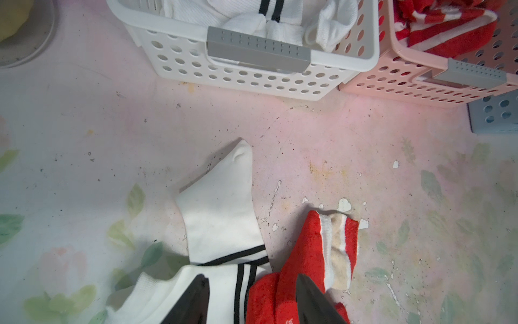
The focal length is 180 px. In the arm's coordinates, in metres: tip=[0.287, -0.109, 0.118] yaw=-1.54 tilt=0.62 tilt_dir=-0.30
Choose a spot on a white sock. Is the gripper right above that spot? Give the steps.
White sock: pixel (218, 219)
Going straight down, the gripper lands at: (231, 234)
Gap right in the picture: about -0.014 m
Gap up in the picture: about 0.015 m
Picture right, in the arm's axes = (cos(yaw), sin(yaw)) = (cos(-1.54), sin(-1.54)) = (0.031, -1.000)
Picture up, in the arm's axes = (-sin(yaw), cos(yaw)) = (1.000, 0.031)
Move = gap right * picture right + gap up * picture up = -0.014 * (0.031, -1.000) + 0.015 * (1.000, 0.031) = (0.015, 0.014) m
Goal = tip + move = (0.287, -0.109) + (0.015, 0.014) = (0.302, -0.095) m
Length of the move = sqrt(0.015^2 + 0.014^2) = 0.021 m
Lined up (within 0.02 m)? 0.021 >= 0.02, so no
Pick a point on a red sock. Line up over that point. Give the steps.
Red sock: pixel (299, 246)
Going straight down, the gripper lands at: (231, 234)
Gap right in the picture: about 0.071 m
Gap up in the picture: about -0.011 m
Picture right, in the arm's axes = (cos(yaw), sin(yaw)) = (cos(-1.54), sin(-1.54)) = (0.031, -1.000)
Picture up, in the arm's axes = (-sin(yaw), cos(yaw)) = (1.000, 0.031)
Move = gap right * picture right + gap up * picture up = 0.071 * (0.031, -1.000) + (-0.011) * (1.000, 0.031) = (-0.009, -0.071) m
Goal = tip + move = (0.287, -0.109) + (-0.009, -0.071) = (0.278, -0.180) m
Length of the move = sqrt((-0.009)^2 + (-0.071)^2) = 0.072 m
Lined up before the move (within 0.02 m)? 0.072 >= 0.02, so no
